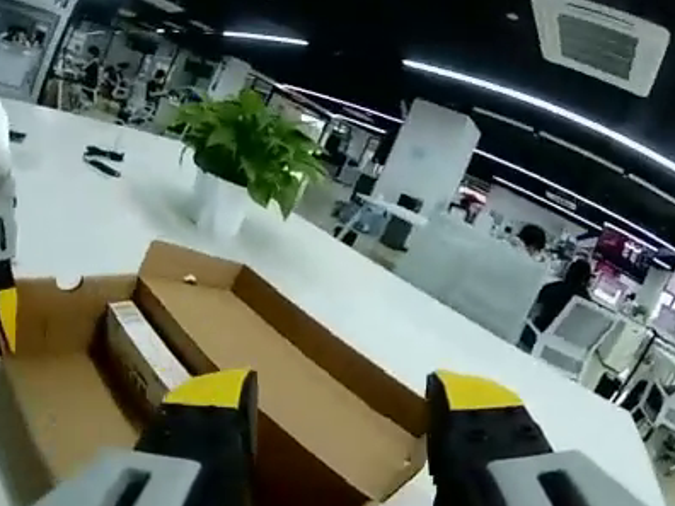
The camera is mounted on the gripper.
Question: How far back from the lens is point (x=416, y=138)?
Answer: 5259 millimeters or so.

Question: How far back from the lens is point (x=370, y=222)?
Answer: 4764 millimeters or so.

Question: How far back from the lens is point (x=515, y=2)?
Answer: 1890 millimeters or so.

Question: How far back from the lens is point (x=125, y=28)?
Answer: 4067 millimeters or so.

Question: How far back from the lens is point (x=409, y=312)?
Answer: 862 millimeters or so.

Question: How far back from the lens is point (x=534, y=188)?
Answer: 4518 millimeters or so.

